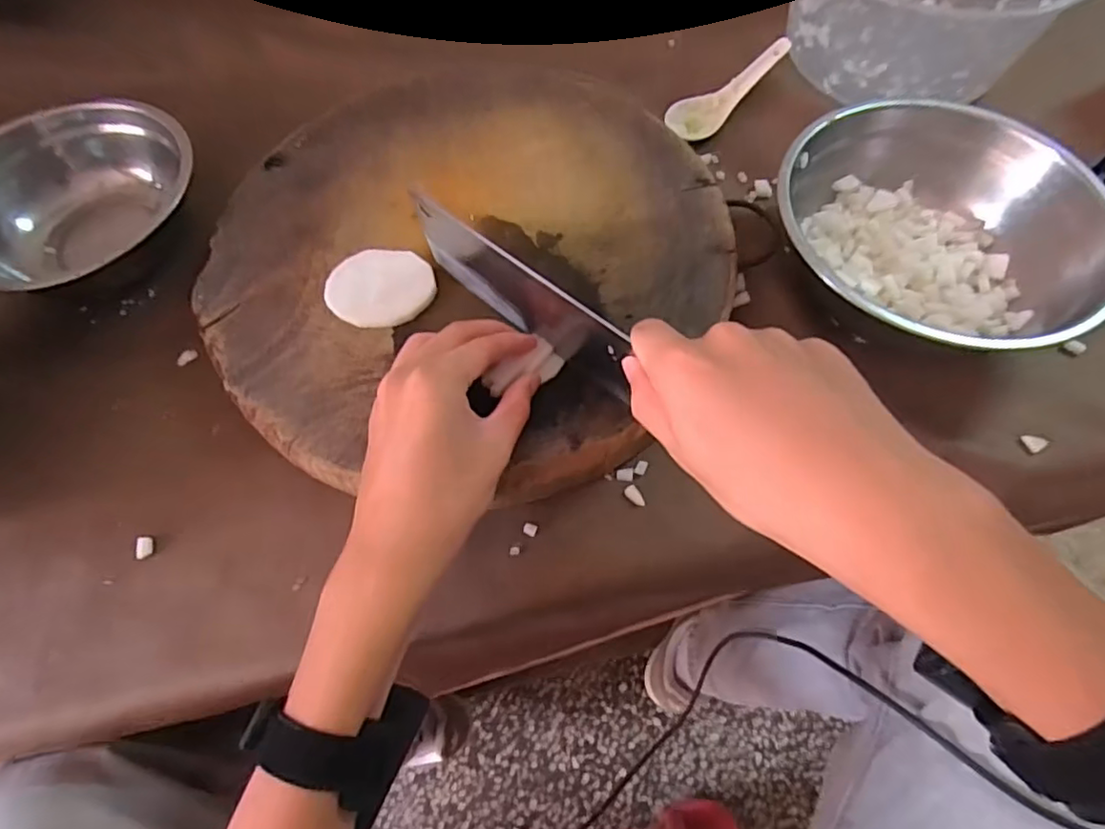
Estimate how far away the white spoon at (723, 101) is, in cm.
52.0
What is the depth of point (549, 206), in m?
0.418
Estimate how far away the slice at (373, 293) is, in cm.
40.1
